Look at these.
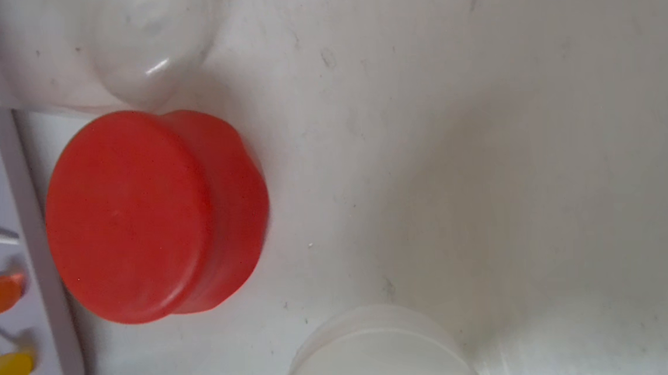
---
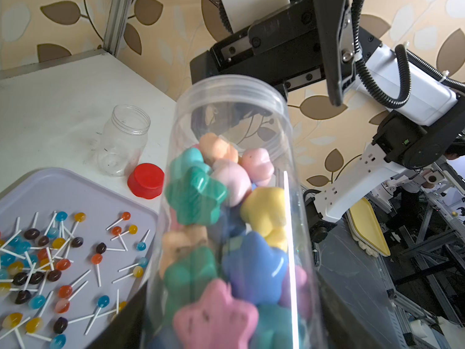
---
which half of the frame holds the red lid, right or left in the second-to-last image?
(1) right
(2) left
2
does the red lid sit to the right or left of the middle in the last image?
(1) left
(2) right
1
